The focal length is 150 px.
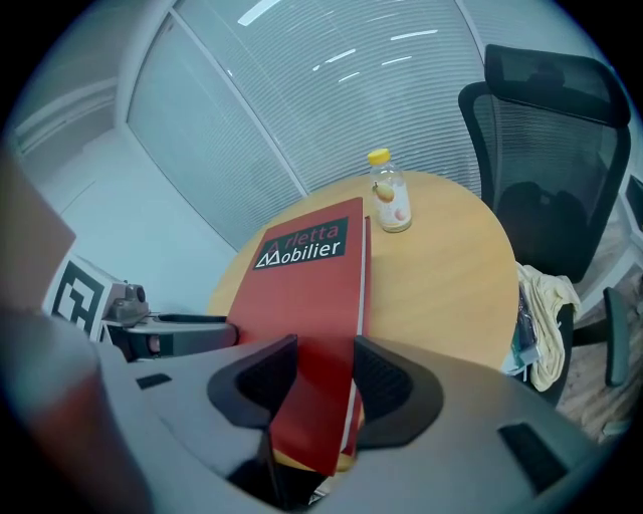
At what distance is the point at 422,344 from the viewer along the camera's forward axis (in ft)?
0.511

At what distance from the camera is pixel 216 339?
0.117 m

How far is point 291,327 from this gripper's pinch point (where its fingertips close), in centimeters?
2.5

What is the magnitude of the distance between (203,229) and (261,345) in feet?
5.446

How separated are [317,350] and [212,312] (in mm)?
577

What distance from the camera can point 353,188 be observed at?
23.39 inches

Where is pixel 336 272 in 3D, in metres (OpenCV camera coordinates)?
(0.011, 0.013, 0.127)

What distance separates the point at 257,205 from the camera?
1.014 meters

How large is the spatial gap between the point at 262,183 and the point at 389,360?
3.451ft

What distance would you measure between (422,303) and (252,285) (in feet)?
0.751

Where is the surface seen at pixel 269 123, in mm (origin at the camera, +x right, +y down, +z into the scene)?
(-272, -680, 597)

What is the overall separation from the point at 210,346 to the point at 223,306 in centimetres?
43.7

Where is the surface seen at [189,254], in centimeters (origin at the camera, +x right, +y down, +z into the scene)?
(-124.3, -2.8, 113.4)

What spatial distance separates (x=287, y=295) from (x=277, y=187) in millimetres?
918

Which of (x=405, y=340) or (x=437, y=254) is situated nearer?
(x=405, y=340)

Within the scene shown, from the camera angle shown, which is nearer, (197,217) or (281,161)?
(281,161)

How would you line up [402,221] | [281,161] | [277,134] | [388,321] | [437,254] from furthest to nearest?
1. [281,161]
2. [277,134]
3. [402,221]
4. [437,254]
5. [388,321]

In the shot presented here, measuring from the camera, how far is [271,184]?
0.869 metres

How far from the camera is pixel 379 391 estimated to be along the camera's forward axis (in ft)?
0.210

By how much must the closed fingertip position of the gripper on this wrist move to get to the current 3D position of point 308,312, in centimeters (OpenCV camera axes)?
(-0.5, -0.7, 1.4)

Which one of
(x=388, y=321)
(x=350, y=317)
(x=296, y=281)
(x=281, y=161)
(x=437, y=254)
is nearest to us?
(x=350, y=317)

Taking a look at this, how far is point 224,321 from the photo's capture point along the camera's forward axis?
15.6 centimetres

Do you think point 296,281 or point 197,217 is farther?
point 197,217

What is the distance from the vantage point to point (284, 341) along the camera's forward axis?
9.3 centimetres

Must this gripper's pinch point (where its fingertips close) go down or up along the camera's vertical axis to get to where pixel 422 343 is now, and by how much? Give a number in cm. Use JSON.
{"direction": "down", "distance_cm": 5.7}

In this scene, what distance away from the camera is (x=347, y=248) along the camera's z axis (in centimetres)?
13.4

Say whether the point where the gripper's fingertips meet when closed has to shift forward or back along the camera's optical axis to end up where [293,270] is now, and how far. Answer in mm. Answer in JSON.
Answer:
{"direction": "forward", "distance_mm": 39}
